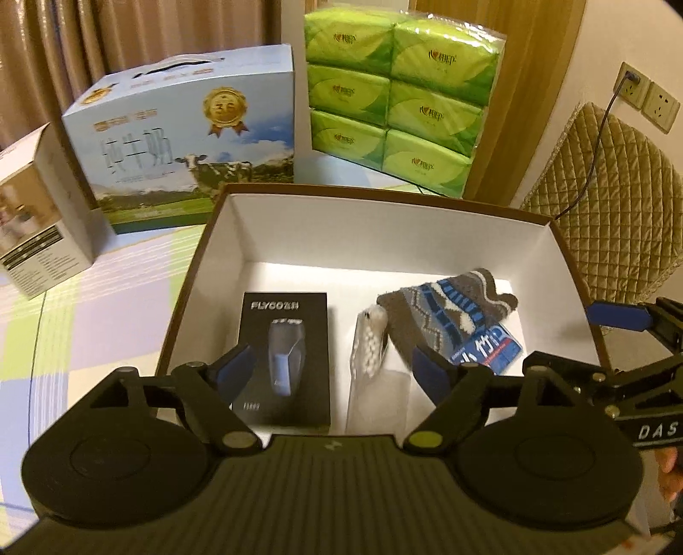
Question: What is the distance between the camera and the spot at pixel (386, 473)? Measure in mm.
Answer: 50

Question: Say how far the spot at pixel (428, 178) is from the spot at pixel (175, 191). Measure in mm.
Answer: 354

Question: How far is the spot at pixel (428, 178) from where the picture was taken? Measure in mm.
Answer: 450

